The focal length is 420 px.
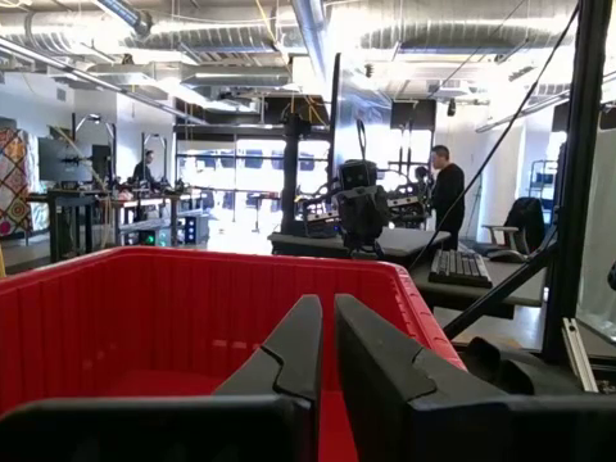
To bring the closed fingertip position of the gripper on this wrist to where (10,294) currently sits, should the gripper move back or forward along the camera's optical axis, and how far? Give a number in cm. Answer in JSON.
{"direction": "forward", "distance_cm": 29.9}

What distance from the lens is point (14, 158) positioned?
556.9 cm

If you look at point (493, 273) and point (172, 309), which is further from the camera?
point (493, 273)

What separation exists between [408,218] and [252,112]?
602.0 centimetres

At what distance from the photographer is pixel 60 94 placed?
592.3 centimetres

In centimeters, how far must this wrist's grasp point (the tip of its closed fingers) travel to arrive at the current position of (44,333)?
47.7

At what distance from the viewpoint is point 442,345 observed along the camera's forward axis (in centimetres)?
30.7

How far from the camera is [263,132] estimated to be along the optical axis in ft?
20.36

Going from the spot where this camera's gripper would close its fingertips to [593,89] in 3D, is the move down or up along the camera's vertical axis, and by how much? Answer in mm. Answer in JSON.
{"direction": "up", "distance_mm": 256}

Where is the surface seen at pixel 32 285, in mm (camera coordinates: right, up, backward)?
(-305, -60, -439)

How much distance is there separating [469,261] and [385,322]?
4.547 feet

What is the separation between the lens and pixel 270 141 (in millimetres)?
6165

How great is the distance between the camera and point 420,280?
46.10 inches

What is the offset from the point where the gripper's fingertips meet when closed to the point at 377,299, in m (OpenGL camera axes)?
(0.097, -0.081, -0.505)

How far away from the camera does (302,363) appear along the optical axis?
6.7 centimetres

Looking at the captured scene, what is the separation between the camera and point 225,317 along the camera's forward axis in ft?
2.17

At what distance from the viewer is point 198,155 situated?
20.387 feet

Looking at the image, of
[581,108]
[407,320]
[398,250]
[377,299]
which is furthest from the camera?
[398,250]

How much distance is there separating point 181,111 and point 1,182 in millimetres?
2708

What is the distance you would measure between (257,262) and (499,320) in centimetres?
70.7

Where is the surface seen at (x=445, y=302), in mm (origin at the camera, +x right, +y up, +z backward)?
(359, -187, -1105)

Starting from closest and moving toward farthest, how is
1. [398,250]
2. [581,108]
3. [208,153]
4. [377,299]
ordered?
1. [377,299]
2. [581,108]
3. [398,250]
4. [208,153]

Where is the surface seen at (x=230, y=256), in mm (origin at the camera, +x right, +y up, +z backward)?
(-124, -40, -655)

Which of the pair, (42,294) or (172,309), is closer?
(42,294)

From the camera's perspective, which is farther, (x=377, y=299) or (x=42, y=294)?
(x=377, y=299)

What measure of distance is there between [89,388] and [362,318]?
59.3cm

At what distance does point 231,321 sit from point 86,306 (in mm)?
217
